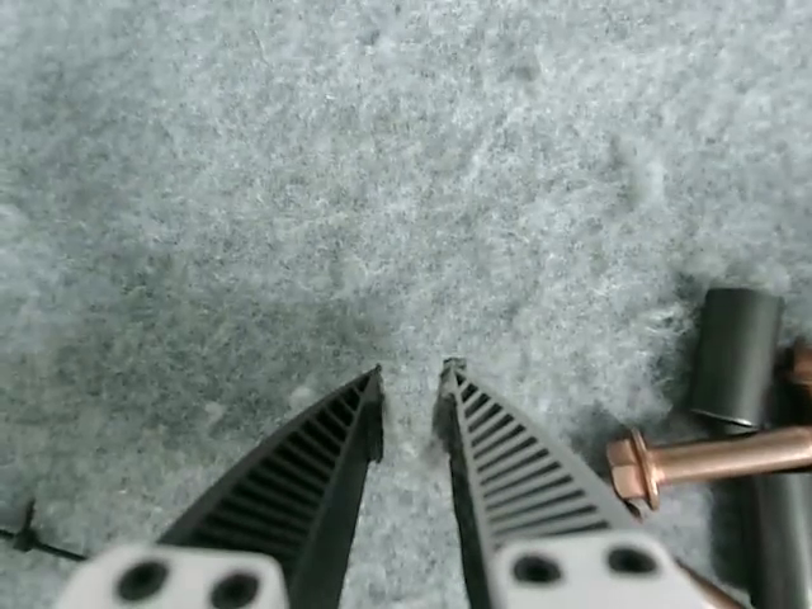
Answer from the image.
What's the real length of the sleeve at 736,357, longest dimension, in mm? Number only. 33
